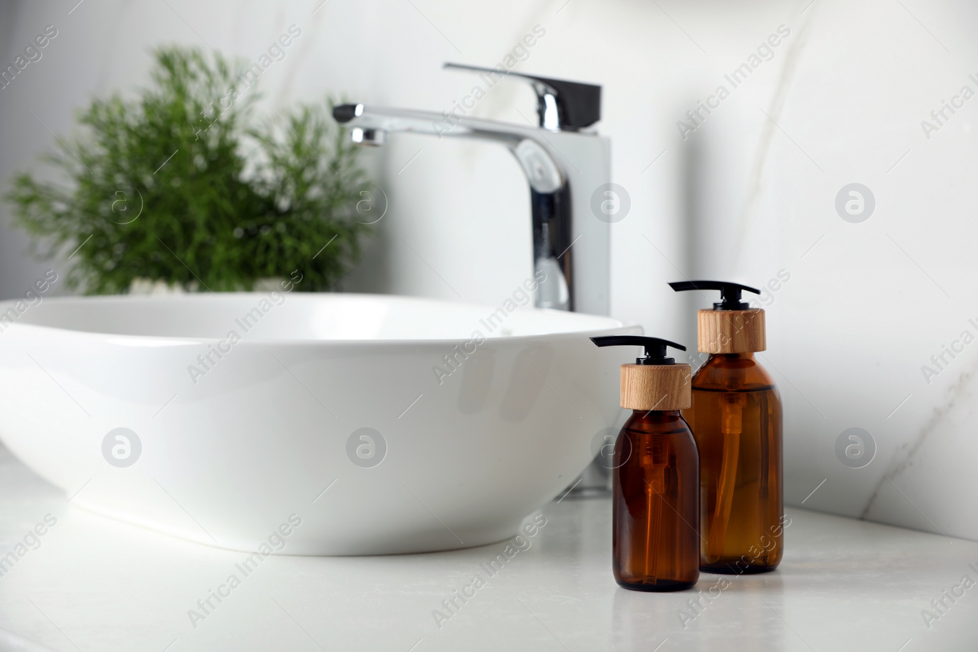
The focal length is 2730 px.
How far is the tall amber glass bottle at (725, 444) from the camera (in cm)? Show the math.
Edges: (720, 281), (747, 572)
Actual size: about 15.7 cm
Size in pixels = sqrt((747 - 720)^2 + (572 - 281)^2) = 292 px
Distance from the camera = focal length * actual size / size in pixels = 2730 * 15.7 / 292 = 146.8 cm
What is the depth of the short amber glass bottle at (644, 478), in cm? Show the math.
Edges: (639, 336), (663, 591)
Actual size: about 13.3 cm
Size in pixels = sqrt((663 - 639)^2 + (591 - 336)^2) = 256 px
Distance from the camera = focal length * actual size / size in pixels = 2730 * 13.3 / 256 = 141.8 cm
